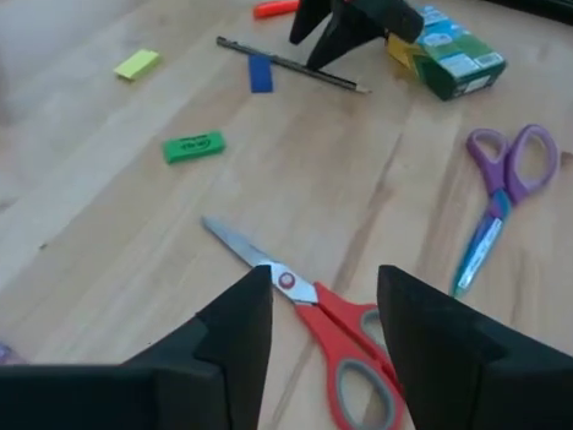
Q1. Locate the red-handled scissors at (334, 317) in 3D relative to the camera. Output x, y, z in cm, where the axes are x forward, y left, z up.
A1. (24.8, -2.8, -6.4)

